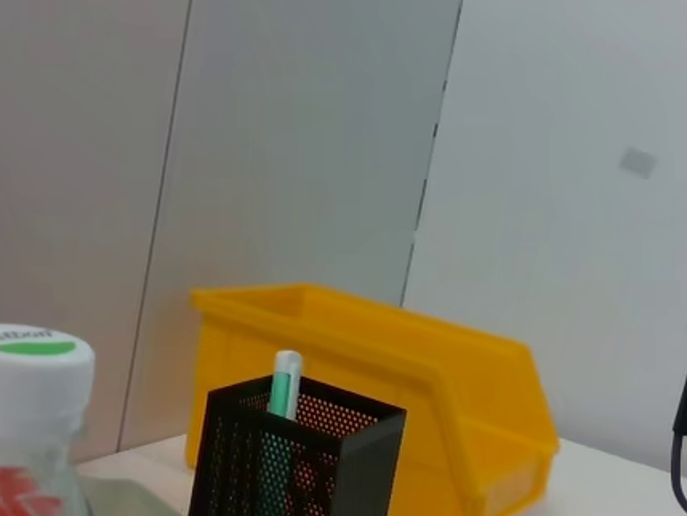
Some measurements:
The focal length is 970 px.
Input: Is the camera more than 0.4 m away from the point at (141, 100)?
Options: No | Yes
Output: Yes
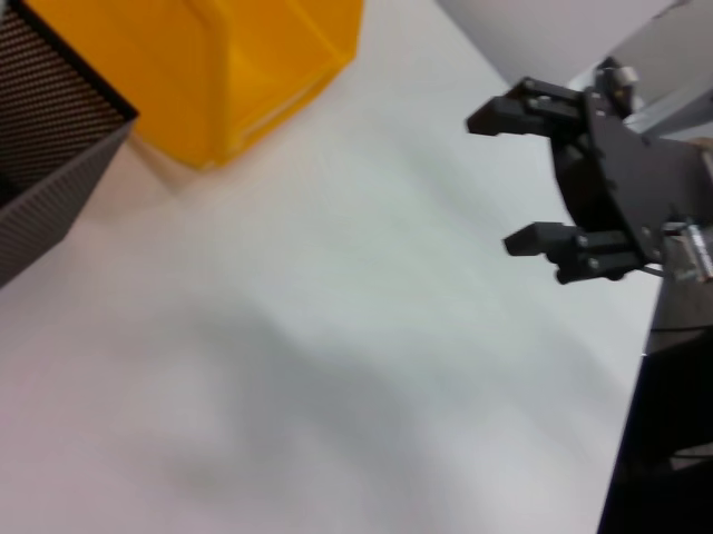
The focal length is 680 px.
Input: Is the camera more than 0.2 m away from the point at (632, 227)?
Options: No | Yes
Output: Yes
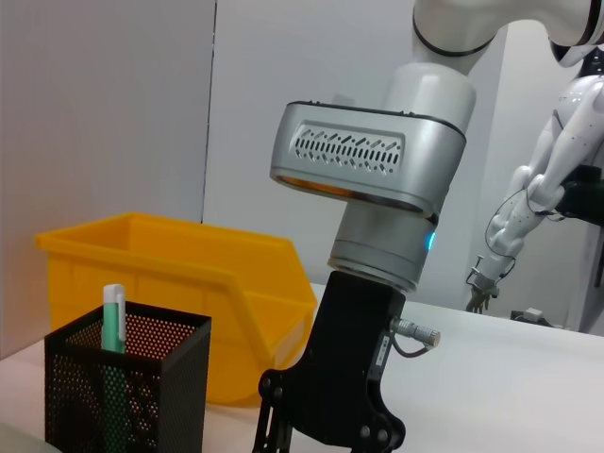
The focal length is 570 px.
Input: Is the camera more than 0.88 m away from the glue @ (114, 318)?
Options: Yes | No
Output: No
